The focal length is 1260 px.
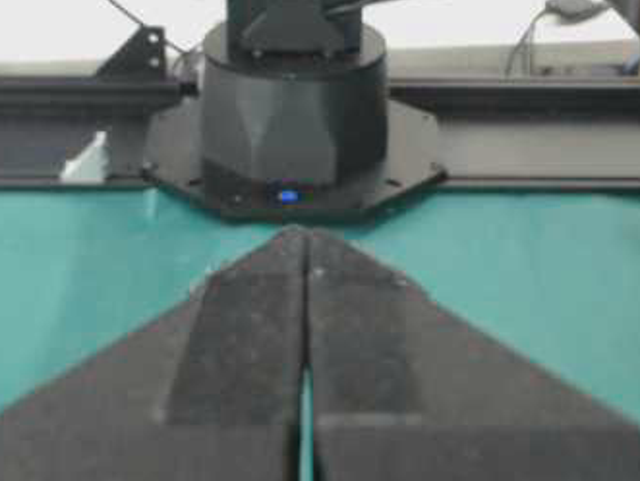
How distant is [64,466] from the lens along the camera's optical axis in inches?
3.45

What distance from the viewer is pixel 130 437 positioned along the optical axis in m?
0.093

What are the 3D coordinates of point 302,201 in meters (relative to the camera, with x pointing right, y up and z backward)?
(-0.011, 0.025, -0.799)

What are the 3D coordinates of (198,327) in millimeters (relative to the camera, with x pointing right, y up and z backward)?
(-11, -8, -116)

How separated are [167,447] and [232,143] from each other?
2.409ft

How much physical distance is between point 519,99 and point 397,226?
8.84 inches

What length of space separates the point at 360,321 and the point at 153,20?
1.072 meters

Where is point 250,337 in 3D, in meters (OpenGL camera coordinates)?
(-0.006, -0.009, -0.114)

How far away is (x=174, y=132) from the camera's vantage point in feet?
2.904

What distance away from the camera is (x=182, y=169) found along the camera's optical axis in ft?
2.745

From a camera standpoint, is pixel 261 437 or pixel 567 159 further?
pixel 567 159

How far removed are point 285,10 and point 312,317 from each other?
663 mm

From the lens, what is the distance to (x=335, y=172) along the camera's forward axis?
0.819 m

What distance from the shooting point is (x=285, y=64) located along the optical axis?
0.796 metres

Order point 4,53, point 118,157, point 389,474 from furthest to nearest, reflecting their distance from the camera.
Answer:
point 4,53 > point 118,157 > point 389,474

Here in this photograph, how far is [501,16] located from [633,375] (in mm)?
638

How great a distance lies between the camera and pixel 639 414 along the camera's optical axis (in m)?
0.629

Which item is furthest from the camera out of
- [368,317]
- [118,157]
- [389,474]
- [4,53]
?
[4,53]

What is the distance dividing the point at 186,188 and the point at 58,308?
0.471ft

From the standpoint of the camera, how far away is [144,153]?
87.4cm

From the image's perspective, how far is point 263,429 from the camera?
97 millimetres

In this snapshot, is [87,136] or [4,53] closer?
[87,136]

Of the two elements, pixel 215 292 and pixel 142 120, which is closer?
pixel 215 292
